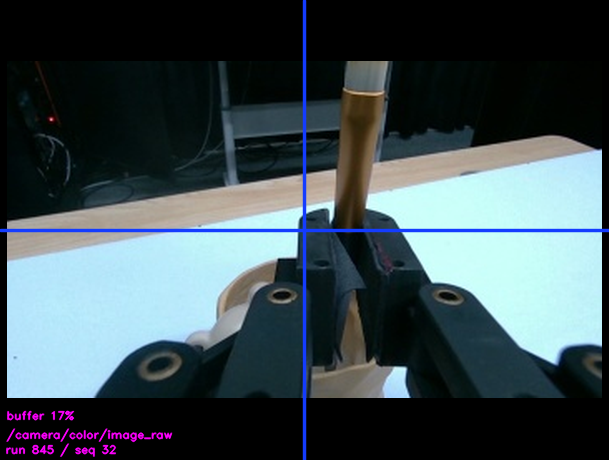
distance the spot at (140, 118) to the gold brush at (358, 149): 1583 mm
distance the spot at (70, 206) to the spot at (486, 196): 1697 mm
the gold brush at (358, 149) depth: 90 mm
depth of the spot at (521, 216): 354 mm
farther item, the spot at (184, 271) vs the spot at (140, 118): The spot at (140, 118)
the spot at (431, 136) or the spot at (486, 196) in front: The spot at (486, 196)
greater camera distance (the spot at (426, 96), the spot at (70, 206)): The spot at (426, 96)
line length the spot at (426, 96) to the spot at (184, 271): 2120 mm
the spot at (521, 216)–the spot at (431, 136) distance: 2117 mm
